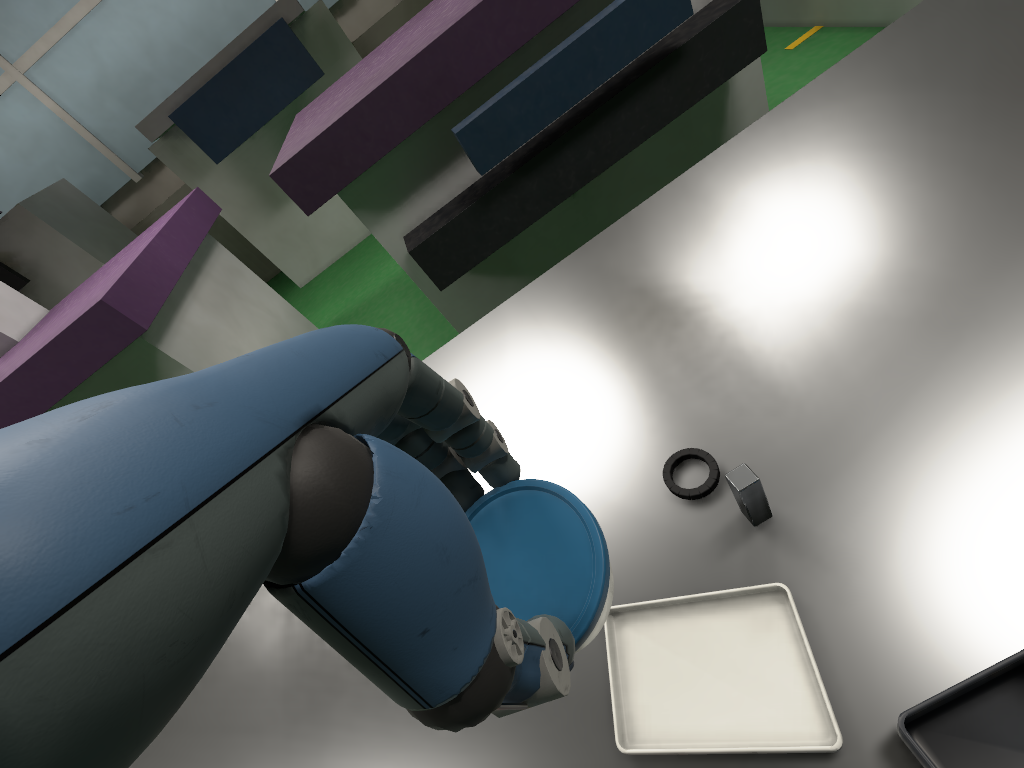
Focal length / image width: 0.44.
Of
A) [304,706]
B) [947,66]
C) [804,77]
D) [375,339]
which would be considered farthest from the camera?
[804,77]

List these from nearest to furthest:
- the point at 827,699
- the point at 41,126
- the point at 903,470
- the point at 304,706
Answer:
1. the point at 827,699
2. the point at 903,470
3. the point at 304,706
4. the point at 41,126

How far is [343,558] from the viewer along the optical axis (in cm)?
10.6

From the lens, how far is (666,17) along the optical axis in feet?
5.230

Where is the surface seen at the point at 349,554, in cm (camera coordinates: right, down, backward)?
(-3.7, 3.9, -10.7)

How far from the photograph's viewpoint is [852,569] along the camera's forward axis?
0.449 meters

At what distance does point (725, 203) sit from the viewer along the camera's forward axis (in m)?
0.866

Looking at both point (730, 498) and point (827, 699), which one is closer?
point (827, 699)

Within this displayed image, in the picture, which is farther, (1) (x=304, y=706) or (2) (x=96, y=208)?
(2) (x=96, y=208)

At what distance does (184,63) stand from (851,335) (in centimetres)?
581.7

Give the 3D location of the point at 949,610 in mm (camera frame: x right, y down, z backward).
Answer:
(371, 192, -399)

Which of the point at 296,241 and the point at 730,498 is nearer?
the point at 730,498

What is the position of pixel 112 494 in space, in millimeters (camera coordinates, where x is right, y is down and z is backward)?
(-59, 16, -69)

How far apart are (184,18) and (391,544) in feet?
19.399

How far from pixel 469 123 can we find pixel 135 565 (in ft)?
5.897

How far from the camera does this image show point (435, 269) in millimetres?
1943

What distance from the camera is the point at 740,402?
0.612m

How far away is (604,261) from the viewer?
37.44 inches

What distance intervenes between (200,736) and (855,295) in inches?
45.93

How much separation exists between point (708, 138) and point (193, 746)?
2.647 m

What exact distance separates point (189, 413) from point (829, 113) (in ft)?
3.715

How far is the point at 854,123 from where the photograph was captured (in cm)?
81.8

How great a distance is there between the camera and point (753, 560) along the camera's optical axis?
496 millimetres
